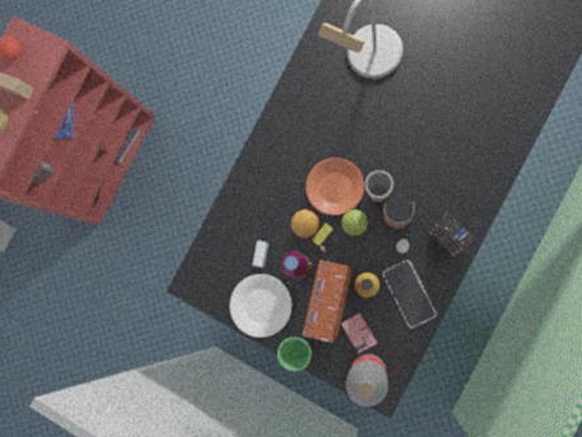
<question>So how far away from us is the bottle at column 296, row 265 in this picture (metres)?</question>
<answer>1.33 metres.</answer>
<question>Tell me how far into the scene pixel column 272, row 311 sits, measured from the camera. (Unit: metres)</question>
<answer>1.48 metres.</answer>
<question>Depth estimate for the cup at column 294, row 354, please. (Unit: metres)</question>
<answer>1.46 metres.</answer>
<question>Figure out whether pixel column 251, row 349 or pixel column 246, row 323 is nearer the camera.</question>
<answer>Pixel column 246, row 323.</answer>
